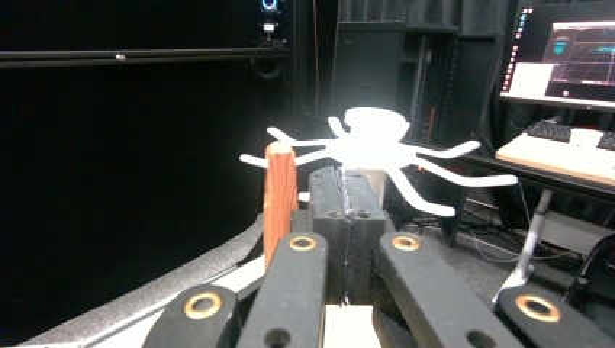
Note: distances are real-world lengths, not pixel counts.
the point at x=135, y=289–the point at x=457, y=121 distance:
170.9cm
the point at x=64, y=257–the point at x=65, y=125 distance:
45.6cm
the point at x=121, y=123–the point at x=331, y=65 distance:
90.2cm
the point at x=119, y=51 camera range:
99.0cm
